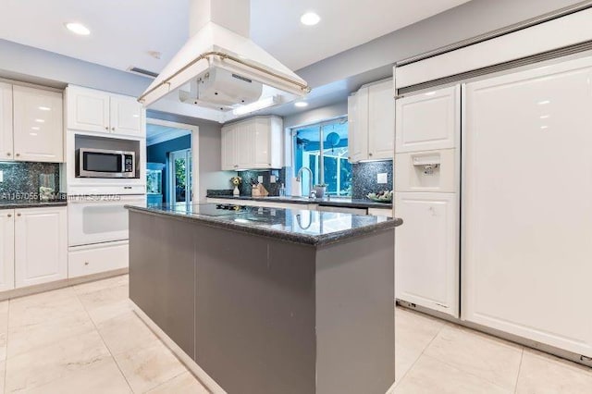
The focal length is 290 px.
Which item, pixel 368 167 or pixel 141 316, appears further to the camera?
pixel 368 167

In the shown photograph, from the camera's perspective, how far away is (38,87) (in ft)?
10.6

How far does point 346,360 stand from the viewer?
1.24 m

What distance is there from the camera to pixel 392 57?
265 cm

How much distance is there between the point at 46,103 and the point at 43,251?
5.37ft

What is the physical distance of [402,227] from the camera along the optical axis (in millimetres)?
2574

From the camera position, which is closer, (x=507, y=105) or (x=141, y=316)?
(x=507, y=105)

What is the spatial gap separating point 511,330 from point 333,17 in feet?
8.97

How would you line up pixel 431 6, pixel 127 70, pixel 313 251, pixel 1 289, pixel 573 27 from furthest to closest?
pixel 127 70
pixel 1 289
pixel 431 6
pixel 573 27
pixel 313 251

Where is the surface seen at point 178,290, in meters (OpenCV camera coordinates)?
(-0.76, 0.61, 1.92)

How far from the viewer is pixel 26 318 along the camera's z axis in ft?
8.14

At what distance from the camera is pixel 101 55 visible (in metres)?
3.16

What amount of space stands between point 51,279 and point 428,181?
396cm

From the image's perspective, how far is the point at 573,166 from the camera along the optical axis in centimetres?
178

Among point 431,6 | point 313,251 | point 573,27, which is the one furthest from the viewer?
point 431,6

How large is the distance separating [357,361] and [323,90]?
2.93 meters

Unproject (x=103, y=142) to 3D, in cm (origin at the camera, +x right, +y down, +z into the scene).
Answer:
(-245, -69, 373)

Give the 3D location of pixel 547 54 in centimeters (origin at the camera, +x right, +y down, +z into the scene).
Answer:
(161, -92, 189)

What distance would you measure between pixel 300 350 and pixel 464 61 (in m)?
2.32

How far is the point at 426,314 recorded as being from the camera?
2.52 meters

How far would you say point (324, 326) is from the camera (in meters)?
1.13

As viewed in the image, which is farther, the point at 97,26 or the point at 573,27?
the point at 97,26

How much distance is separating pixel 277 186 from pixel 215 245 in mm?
3389
